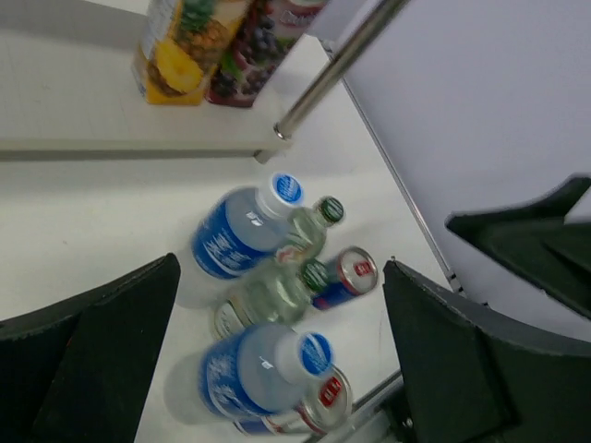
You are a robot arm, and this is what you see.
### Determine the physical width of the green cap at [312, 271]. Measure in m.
About 0.026 m.

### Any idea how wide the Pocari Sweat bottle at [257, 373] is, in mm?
About 58 mm.

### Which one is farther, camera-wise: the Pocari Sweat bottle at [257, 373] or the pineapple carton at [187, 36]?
The pineapple carton.

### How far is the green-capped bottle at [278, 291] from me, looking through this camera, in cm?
About 30.9 cm.

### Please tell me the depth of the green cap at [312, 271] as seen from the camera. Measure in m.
About 0.290 m.

